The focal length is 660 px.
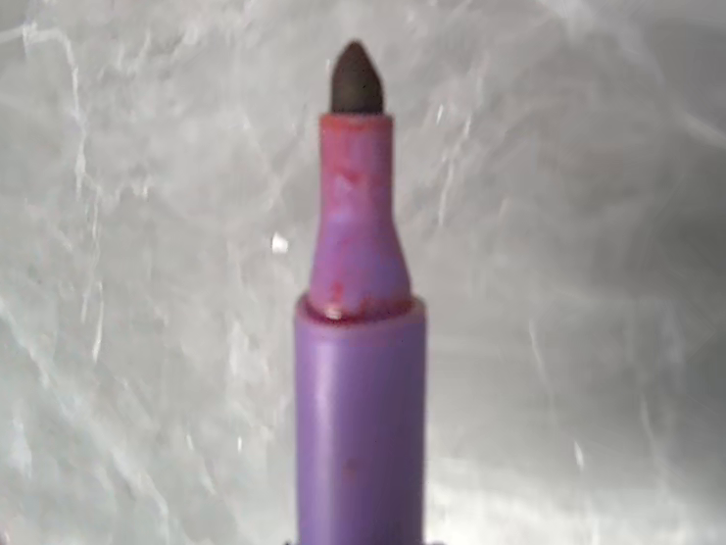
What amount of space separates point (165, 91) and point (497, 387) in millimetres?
143

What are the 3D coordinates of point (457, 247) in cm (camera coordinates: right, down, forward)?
(2.5, -0.7, 17.5)

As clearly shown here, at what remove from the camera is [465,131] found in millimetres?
172

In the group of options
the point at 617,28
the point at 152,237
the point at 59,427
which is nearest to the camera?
the point at 617,28

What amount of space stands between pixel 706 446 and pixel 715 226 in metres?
0.045

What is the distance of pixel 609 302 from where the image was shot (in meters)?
0.158

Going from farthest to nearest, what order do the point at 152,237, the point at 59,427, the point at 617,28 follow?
the point at 59,427, the point at 152,237, the point at 617,28

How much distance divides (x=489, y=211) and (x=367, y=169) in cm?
10.9

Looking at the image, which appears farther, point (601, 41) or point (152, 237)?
point (152, 237)

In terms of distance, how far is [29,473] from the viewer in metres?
0.267

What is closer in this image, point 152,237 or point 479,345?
point 479,345

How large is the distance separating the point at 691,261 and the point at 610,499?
5.5 centimetres

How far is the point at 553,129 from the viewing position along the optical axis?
6.35 inches

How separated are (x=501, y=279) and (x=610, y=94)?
0.163ft

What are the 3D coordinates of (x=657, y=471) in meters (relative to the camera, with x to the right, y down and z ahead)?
(0.067, 0.042, 0.155)

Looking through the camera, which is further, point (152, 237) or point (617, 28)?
point (152, 237)

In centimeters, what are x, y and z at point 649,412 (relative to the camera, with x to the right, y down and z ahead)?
(6.6, 2.9, 15.5)

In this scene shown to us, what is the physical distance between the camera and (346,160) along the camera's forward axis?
6.6cm

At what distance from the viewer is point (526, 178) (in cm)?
16.5

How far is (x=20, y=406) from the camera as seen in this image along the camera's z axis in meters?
0.269

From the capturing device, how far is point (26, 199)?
262 millimetres

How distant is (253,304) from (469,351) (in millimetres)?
71

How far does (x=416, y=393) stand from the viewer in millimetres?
70
